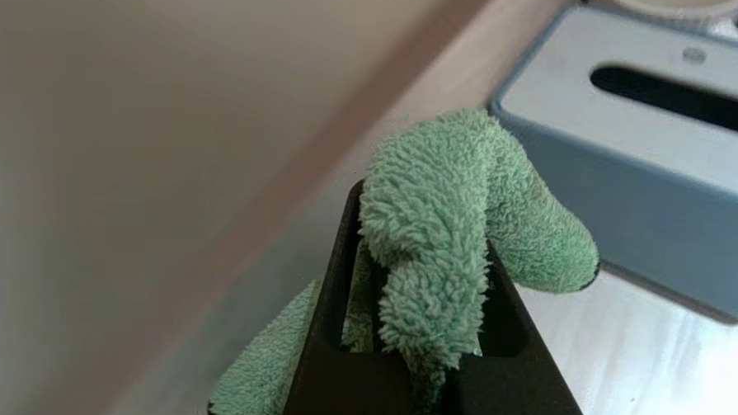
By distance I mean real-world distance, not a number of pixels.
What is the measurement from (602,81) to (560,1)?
64mm

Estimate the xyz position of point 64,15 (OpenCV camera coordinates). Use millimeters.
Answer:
(-58, -37, 101)

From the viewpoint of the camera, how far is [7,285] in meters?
0.113

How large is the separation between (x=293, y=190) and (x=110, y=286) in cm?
6.6

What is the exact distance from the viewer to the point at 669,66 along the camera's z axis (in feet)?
0.940

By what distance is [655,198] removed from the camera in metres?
0.258

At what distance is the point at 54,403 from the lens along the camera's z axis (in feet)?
0.449

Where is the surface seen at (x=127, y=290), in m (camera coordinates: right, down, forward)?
(-0.066, 0.023, 0.143)

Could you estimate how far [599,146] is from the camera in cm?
25.8

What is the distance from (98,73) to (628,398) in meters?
0.277

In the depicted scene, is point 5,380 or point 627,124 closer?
point 5,380

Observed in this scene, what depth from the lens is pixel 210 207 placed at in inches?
6.24

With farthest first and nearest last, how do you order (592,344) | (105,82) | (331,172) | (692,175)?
1. (592,344)
2. (692,175)
3. (331,172)
4. (105,82)

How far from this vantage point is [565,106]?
0.276m

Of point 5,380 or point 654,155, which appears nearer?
point 5,380

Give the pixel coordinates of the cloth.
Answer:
[442, 231]

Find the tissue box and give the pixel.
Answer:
(686, 148)

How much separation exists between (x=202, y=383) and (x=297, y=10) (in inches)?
4.59

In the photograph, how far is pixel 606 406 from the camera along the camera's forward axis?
0.269 metres
